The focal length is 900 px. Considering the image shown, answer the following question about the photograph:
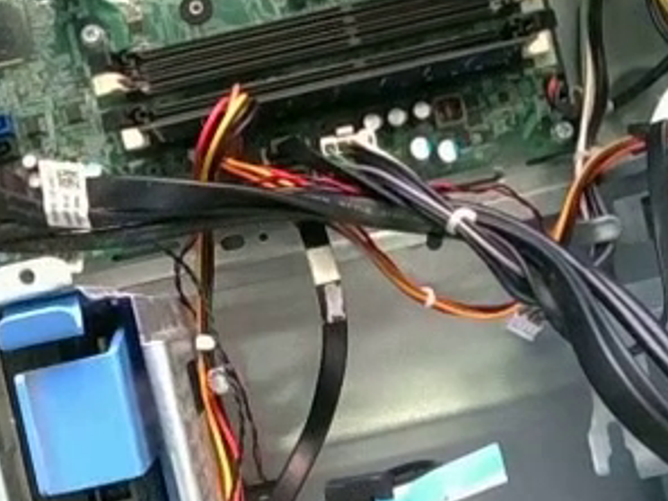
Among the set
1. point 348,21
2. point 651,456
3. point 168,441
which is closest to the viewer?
point 168,441

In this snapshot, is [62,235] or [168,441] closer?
[168,441]

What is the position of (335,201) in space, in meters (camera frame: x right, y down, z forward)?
(0.000, -0.014, 0.265)

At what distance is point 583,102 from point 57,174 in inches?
7.23

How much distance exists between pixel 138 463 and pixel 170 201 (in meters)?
0.09

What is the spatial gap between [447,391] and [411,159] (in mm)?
88

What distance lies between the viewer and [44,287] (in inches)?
6.97

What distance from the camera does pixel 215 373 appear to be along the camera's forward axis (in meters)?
0.26

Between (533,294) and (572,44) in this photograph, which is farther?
(572,44)

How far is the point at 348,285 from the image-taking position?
13.39 inches

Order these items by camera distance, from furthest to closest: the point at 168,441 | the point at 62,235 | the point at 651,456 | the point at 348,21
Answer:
the point at 348,21, the point at 651,456, the point at 62,235, the point at 168,441

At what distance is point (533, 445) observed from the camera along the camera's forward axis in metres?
0.34

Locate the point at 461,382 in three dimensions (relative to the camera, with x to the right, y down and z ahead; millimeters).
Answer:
(48, 50, 341)

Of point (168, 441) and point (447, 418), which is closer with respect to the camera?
point (168, 441)

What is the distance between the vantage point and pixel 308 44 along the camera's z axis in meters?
0.32

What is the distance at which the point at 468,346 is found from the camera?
1.121ft

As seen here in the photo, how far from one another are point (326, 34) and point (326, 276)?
0.10 meters

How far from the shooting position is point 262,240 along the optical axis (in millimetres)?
333

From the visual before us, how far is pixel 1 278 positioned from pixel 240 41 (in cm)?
16.5

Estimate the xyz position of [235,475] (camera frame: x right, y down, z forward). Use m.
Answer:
(-0.029, 0.066, 0.258)

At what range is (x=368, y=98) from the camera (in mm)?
321

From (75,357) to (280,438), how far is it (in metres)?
0.16

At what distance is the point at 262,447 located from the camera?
0.33 metres
